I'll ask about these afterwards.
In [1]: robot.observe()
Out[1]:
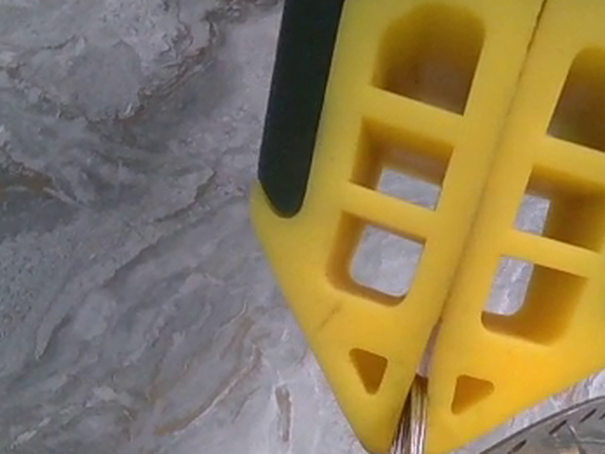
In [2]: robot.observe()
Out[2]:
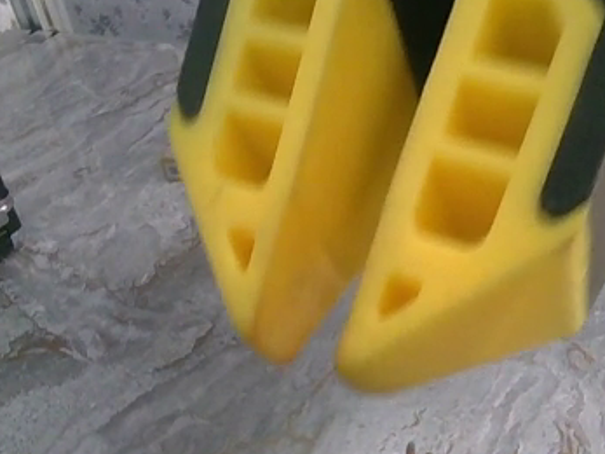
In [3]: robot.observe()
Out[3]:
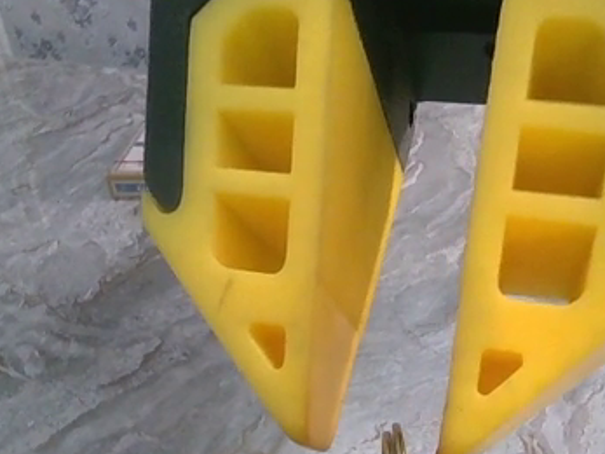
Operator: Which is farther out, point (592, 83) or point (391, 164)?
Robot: point (391, 164)
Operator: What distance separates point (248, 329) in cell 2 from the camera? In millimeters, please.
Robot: approx. 99 millimeters
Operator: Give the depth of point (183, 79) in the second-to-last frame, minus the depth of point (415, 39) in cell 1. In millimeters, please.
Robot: 35 millimeters
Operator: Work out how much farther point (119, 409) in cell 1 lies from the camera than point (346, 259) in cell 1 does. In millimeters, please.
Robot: approx. 188 millimeters
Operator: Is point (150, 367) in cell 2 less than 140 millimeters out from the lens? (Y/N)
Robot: N
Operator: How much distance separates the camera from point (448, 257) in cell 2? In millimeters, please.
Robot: approx. 85 millimeters
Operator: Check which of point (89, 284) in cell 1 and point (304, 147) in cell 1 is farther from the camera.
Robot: point (89, 284) in cell 1
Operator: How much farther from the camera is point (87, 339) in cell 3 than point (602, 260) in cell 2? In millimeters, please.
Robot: 270 millimeters
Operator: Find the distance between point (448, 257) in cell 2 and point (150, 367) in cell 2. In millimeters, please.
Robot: approx. 292 millimeters
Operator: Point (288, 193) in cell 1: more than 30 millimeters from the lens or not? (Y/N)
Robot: Y
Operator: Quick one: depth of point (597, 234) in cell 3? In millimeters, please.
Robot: approx. 76 millimeters
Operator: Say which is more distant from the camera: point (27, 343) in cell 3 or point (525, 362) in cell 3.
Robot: point (27, 343) in cell 3
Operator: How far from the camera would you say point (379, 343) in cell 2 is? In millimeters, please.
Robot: approx. 88 millimeters
